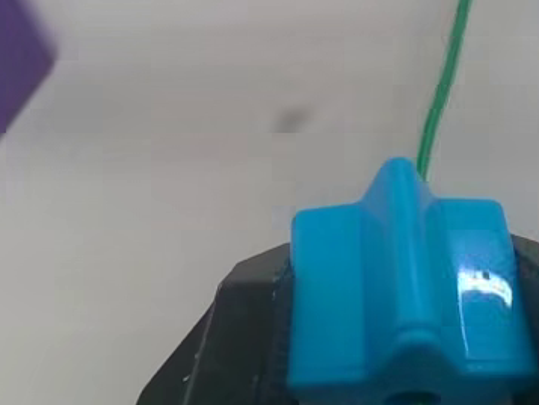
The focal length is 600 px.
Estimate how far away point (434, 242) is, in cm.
8.0
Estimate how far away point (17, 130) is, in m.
0.152
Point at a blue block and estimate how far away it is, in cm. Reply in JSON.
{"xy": [409, 315], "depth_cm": 6.8}
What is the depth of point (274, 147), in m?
0.141
